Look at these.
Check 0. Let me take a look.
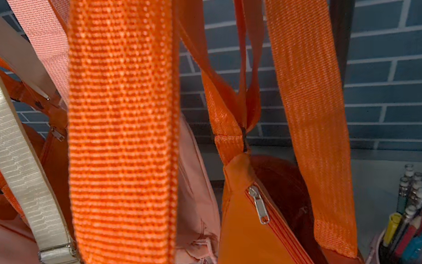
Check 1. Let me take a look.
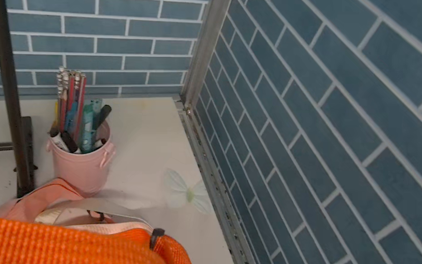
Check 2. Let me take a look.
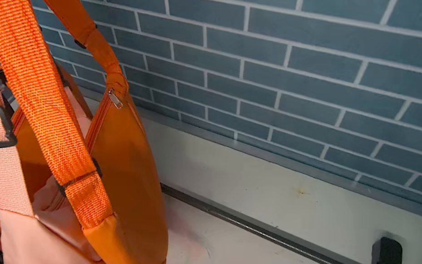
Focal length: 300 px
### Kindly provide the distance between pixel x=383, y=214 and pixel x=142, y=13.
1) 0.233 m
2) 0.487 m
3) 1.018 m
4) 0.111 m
2

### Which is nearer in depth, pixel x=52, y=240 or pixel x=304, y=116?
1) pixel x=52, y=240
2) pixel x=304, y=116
1

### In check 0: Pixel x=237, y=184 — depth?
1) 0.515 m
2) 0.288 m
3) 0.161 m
2

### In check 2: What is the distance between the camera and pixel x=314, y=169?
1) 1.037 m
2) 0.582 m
2

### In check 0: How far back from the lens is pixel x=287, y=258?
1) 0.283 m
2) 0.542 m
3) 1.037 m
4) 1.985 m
1

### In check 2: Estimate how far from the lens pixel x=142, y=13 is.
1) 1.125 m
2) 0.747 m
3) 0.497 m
3

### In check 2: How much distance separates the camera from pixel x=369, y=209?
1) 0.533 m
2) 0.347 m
1

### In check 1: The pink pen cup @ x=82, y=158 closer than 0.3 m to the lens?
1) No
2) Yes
1

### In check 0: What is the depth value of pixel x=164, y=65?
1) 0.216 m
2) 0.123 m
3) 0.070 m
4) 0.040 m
3

